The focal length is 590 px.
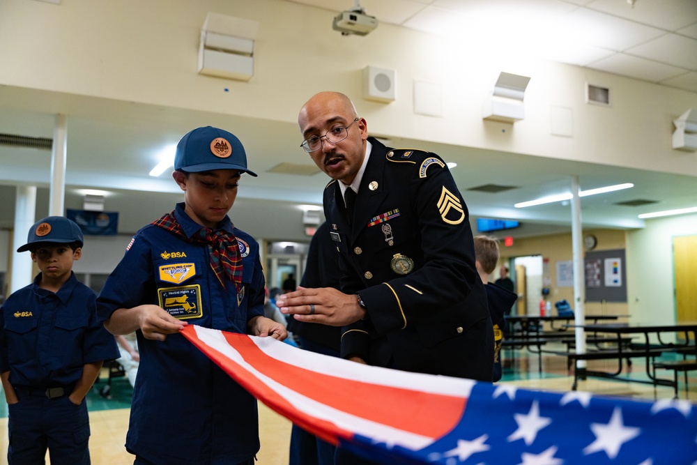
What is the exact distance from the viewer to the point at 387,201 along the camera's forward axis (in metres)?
1.74

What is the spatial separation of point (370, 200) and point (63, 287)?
181 cm

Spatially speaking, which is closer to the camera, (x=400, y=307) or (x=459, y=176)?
(x=400, y=307)

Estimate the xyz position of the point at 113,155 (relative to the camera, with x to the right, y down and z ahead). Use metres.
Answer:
(-3.40, -1.11, 8.48)

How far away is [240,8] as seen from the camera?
19.9 ft

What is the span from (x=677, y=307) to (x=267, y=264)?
10.1 m

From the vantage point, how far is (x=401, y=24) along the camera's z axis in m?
6.92

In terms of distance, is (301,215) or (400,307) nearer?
(400,307)

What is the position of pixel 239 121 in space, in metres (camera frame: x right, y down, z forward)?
(-1.16, -1.18, 6.22)

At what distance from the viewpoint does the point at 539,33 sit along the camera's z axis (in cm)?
722

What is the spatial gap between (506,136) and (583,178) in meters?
2.70

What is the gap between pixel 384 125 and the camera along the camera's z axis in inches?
263

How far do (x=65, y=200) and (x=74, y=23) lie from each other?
7.87m

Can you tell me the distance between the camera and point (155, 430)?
144 centimetres

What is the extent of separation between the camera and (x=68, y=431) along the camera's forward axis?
2584 mm

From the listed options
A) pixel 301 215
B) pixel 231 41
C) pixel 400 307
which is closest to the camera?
pixel 400 307

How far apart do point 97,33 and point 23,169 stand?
4769 mm

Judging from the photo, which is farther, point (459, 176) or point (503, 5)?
point (459, 176)

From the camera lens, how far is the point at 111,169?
9.45 m

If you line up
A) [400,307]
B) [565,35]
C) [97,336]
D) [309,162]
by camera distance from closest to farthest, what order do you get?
[400,307]
[97,336]
[565,35]
[309,162]

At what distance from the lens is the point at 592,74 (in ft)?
27.8

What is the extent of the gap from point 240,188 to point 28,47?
17.8ft

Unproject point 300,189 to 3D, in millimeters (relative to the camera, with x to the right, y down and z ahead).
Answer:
(-896, -811, 10992)
